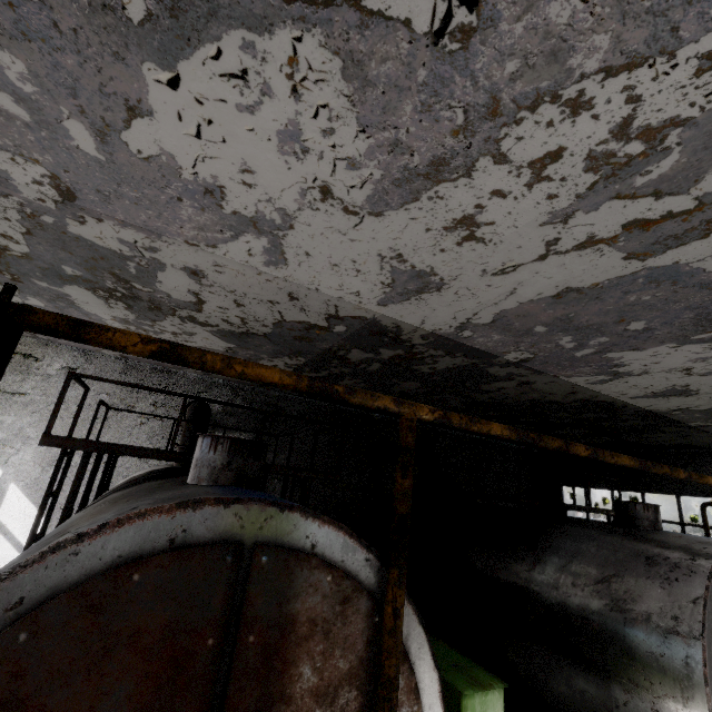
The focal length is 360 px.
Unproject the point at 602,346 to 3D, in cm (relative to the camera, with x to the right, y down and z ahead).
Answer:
(473, -18, 684)

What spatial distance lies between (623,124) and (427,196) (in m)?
1.70

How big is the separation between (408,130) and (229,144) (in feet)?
5.77

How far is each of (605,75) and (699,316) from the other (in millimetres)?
4690

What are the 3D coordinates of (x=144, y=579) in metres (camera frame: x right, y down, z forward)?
(-1.20, 1.27, 2.02)

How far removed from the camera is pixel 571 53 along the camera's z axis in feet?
8.14

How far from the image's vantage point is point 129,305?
7770 mm

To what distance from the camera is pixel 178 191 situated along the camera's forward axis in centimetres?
425

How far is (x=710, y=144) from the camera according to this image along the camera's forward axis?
295 cm

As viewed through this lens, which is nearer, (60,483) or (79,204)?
(79,204)

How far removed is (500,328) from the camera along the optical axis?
6648mm

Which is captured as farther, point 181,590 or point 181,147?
point 181,147

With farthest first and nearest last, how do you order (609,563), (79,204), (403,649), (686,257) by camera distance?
(609,563) → (79,204) → (686,257) → (403,649)

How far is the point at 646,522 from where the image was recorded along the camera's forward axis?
21.5ft

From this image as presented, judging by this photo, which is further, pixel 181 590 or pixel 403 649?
pixel 403 649

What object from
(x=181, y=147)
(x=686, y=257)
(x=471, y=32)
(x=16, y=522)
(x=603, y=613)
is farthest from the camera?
(x=16, y=522)

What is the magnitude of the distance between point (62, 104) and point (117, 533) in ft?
12.7

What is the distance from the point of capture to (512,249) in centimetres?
450

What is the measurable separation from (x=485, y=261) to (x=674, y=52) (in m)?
2.56

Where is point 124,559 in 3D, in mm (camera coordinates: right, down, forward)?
(-1323, 1158, 2031)

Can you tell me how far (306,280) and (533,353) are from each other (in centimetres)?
502

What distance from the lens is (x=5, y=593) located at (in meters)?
1.78

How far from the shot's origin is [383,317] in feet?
22.3
